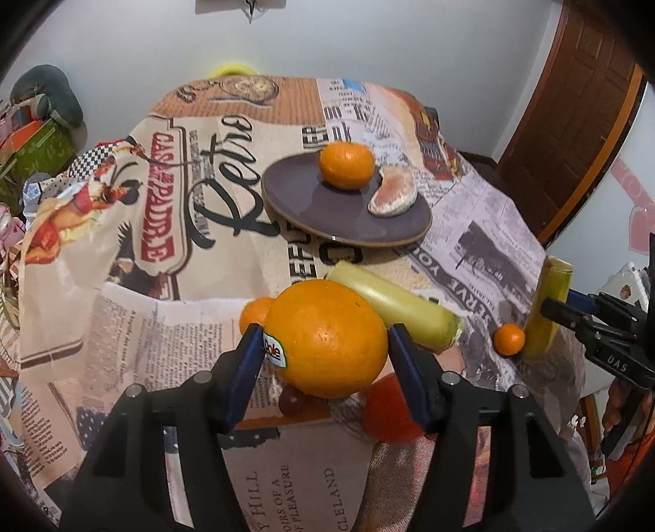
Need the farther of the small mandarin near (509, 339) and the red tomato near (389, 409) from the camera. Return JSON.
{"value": "small mandarin"}
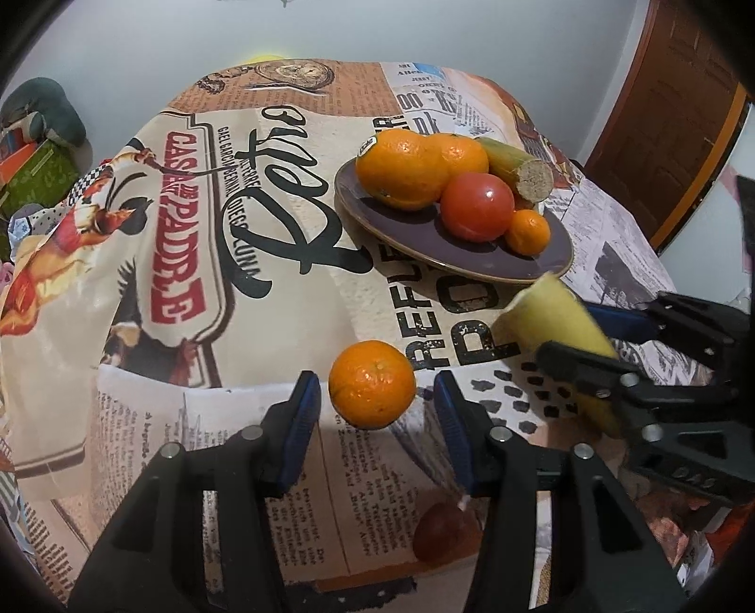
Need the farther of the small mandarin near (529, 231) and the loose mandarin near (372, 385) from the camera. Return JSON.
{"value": "small mandarin"}
